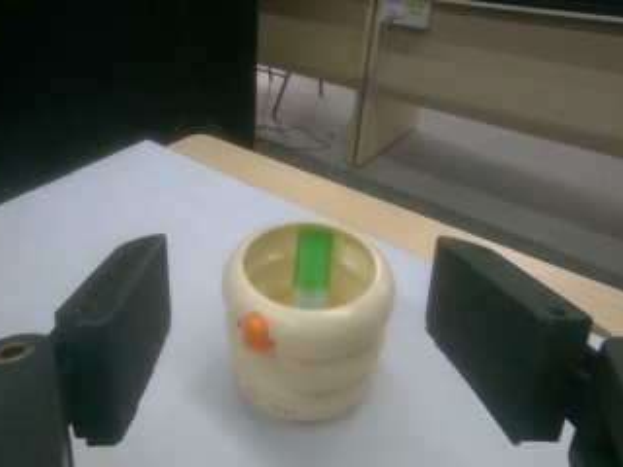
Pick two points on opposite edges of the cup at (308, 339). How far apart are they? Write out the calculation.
True size ≈ 12.6 cm
Opposite edges: (308, 222), (308, 421)
Apparent size = 421 − 222 = 199 px
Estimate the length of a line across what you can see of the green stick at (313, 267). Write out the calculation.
True size ≈ 2.3 cm
Opposite edges: (294, 266), (329, 268)
Apparent size = √((329 − 294)² + (268 − 266)²) = 35 px
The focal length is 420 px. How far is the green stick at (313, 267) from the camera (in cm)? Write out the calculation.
Depth = focal length × true size / apparent size = 420 × 2.3 / 35 = 27.6 cm
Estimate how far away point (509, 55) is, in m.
1.335
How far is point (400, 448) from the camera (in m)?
0.261
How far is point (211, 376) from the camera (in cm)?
30.3
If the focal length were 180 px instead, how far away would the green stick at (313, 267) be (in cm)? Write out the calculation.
Depth = focal length × true size / apparent size = 180 × 2.3 / 35 = 11.8 cm
